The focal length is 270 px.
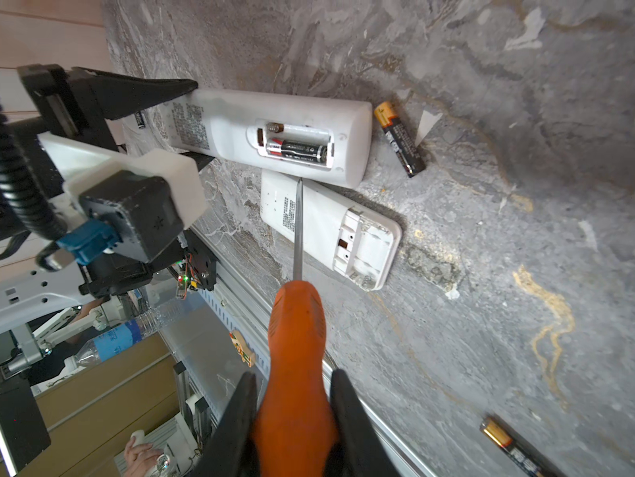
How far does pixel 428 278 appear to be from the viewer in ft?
0.59

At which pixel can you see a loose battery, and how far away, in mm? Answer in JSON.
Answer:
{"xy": [400, 138], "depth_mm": 154}

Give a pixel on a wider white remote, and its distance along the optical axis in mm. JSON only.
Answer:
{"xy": [333, 231], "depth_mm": 196}

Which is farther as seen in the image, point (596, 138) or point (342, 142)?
point (342, 142)

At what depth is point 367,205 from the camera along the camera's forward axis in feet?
0.63

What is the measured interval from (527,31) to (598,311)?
118 mm

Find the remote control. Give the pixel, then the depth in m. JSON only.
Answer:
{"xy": [229, 128], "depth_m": 0.189}

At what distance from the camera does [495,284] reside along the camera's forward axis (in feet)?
0.51

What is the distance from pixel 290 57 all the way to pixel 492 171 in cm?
15.0

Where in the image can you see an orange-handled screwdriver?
(297, 330)

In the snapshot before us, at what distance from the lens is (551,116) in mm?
122

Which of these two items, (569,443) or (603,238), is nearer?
(603,238)

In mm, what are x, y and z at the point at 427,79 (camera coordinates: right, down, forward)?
(56, -78, 145)

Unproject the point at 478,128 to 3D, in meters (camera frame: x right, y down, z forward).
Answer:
(0.077, -0.050, 0.138)

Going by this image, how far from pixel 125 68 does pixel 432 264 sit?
51.3cm

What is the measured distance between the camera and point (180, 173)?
0.12 m

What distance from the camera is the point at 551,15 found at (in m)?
0.11

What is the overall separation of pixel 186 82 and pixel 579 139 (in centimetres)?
22.6

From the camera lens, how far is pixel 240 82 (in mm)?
234

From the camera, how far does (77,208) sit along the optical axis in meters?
0.11

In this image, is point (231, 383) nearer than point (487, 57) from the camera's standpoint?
No
